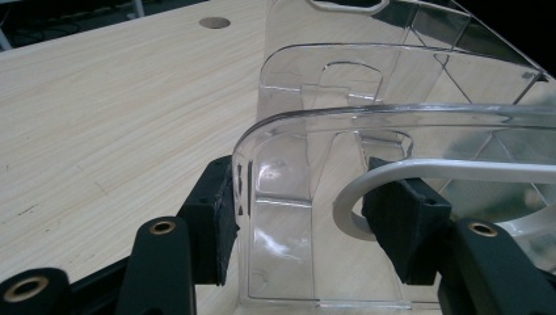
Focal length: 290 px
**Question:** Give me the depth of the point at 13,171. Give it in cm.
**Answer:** Roughly 22.4 centimetres.

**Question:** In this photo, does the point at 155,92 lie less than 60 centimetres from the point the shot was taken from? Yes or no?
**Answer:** Yes.

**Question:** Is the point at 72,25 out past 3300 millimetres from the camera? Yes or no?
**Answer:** No.

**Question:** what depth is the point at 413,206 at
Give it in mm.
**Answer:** Roughly 71 millimetres.

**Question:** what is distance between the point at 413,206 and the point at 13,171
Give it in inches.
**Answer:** Roughly 11.3 inches.

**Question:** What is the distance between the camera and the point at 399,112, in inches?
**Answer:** Roughly 3.0 inches.

